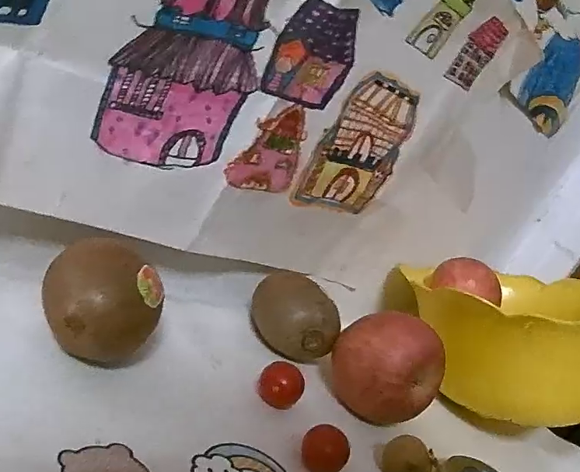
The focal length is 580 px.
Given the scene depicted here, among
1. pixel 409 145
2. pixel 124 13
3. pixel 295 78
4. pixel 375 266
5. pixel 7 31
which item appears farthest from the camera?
pixel 375 266

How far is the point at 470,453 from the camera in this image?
0.39 m

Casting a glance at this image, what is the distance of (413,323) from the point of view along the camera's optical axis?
1.113ft

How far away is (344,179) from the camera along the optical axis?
15.23 inches

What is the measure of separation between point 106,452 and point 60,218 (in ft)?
0.43

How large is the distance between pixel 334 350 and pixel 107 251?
15.5 centimetres

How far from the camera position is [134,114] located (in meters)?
0.28

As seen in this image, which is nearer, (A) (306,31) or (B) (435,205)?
(A) (306,31)

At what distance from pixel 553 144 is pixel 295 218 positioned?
0.32 metres

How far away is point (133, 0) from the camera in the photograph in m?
0.25

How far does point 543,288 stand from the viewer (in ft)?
1.73

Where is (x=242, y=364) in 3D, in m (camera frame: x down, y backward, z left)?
(0.073, -0.325, 0.028)

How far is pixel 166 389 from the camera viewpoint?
0.27 m

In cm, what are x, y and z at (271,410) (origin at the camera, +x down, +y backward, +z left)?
(9.2, -29.7, 1.0)

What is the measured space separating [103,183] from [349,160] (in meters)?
0.17

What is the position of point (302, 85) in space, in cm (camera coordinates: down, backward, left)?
(-8.7, -32.5, -0.8)

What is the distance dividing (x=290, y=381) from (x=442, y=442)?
5.80 inches

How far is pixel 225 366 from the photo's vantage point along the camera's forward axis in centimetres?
31.3

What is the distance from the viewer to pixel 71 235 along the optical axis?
291 mm

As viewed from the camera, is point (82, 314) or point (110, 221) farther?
point (110, 221)

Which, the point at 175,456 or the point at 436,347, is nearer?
the point at 175,456

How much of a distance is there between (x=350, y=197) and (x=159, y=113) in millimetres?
162

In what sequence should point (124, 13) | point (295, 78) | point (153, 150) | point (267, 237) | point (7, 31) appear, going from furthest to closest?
point (267, 237)
point (295, 78)
point (153, 150)
point (124, 13)
point (7, 31)
